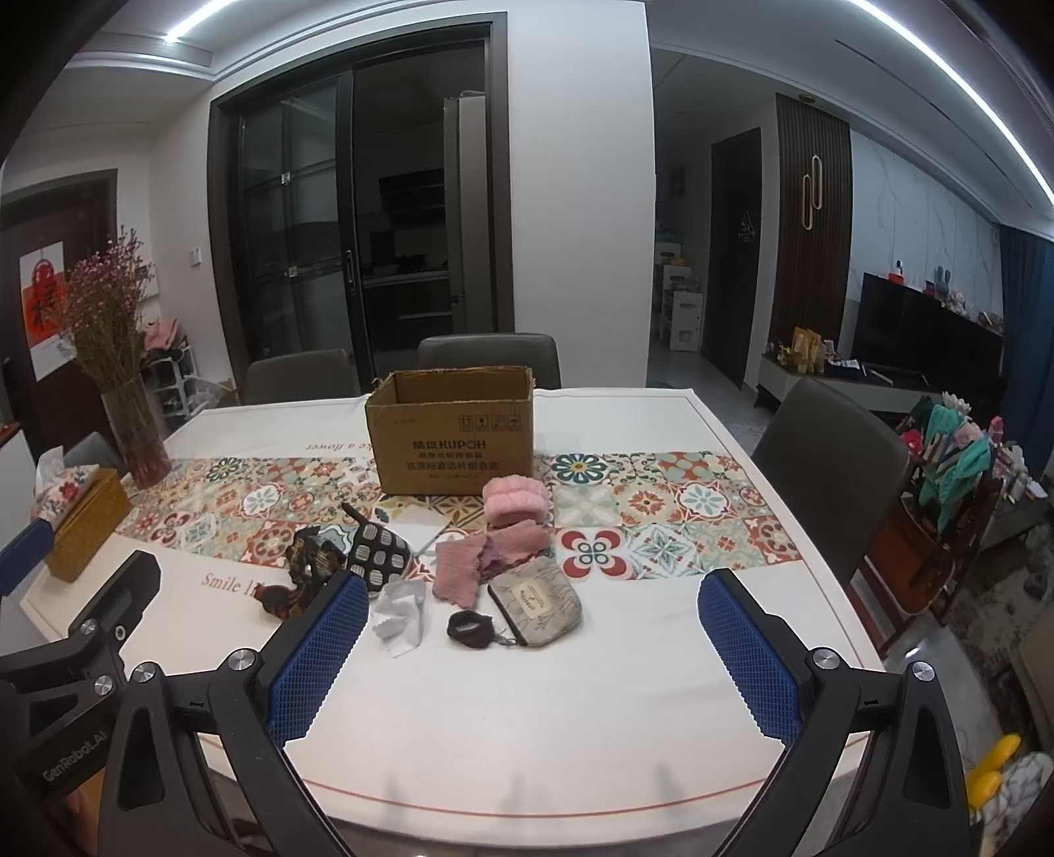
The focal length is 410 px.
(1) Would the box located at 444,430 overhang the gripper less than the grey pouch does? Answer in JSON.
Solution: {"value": "no"}
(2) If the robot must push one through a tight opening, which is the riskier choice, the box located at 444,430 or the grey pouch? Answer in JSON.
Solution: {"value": "the box"}
